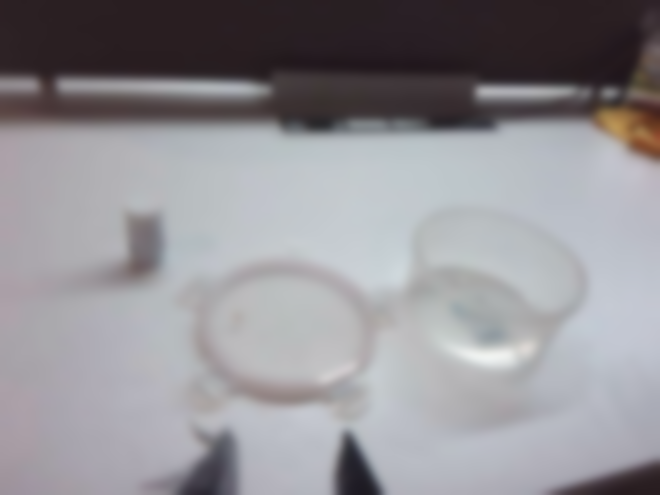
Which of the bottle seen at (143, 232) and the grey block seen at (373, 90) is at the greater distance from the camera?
The grey block.
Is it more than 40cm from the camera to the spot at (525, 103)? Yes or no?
Yes.
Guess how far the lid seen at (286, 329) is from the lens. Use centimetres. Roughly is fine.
46cm.
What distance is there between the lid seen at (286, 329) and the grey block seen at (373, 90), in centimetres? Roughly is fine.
53cm.
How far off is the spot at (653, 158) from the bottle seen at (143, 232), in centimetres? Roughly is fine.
82cm.
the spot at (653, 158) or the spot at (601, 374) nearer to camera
The spot at (601, 374).
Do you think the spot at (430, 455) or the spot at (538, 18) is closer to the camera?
The spot at (430, 455).
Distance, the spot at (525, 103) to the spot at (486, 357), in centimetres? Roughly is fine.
68cm.
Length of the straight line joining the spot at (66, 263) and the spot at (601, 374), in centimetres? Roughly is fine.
50cm.
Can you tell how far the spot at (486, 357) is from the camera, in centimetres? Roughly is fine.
46cm.
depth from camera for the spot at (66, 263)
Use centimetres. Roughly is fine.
49cm.
